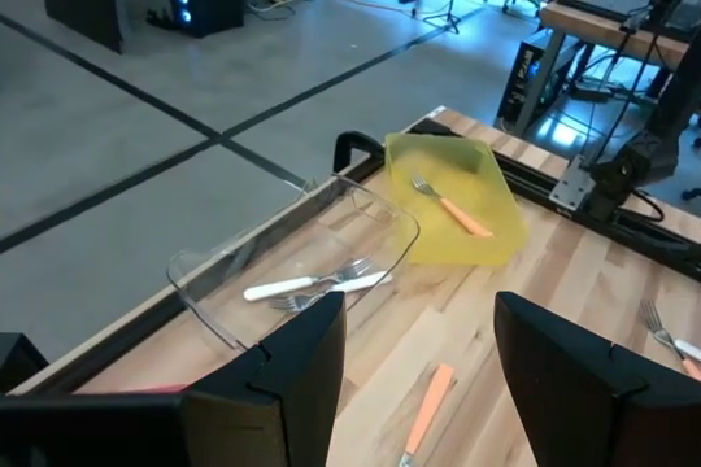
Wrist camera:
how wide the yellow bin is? 19 cm.
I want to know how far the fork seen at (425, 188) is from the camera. 73 cm.
